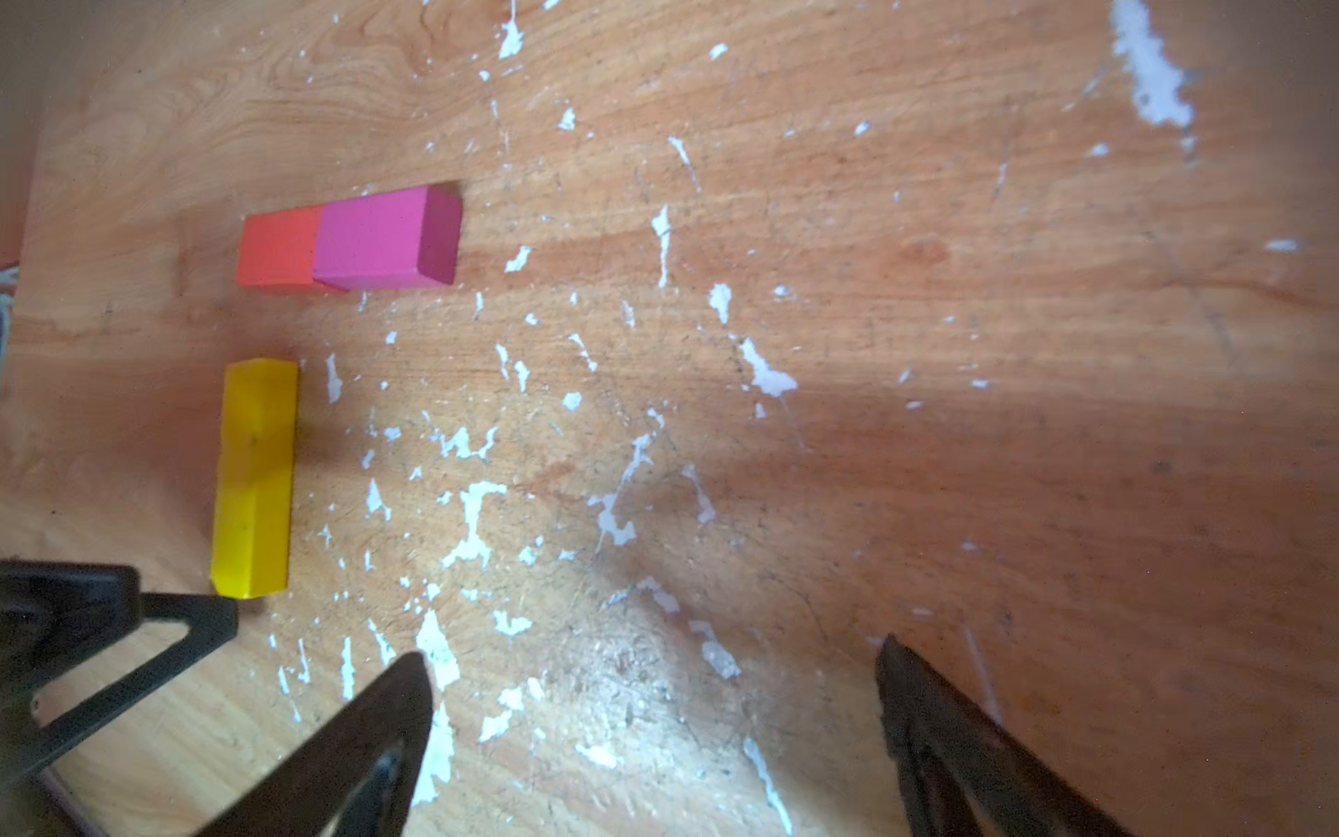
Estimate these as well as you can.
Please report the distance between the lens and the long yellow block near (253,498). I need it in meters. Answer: I'd say 0.192 meters.
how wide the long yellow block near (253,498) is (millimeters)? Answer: roughly 30 millimeters
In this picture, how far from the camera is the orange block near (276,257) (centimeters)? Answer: 19.7 centimeters.
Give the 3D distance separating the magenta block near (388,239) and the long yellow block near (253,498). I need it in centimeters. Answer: roughly 11.6 centimeters
